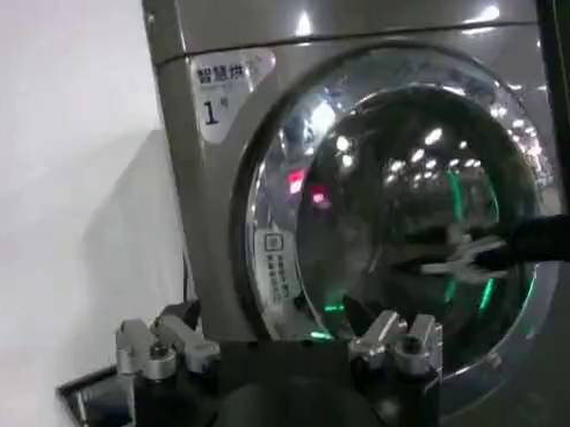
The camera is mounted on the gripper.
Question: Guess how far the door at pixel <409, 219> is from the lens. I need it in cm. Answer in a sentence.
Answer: The door at pixel <409, 219> is at a depth of 62.1 centimetres.

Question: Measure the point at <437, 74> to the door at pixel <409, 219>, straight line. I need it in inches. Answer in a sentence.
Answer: A straight line from the point at <437, 74> to the door at pixel <409, 219> would be 8.7 inches long.

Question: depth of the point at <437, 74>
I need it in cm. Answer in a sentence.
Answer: The distance between the lens and the point at <437, 74> is 58.7 centimetres.

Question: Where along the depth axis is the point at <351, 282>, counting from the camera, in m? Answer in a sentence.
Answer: The point at <351, 282> has a depth from the camera of 0.586 metres.

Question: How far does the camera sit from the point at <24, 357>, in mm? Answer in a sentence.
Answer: The distance between the lens and the point at <24, 357> is 887 millimetres.

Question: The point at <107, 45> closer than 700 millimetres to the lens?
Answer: no

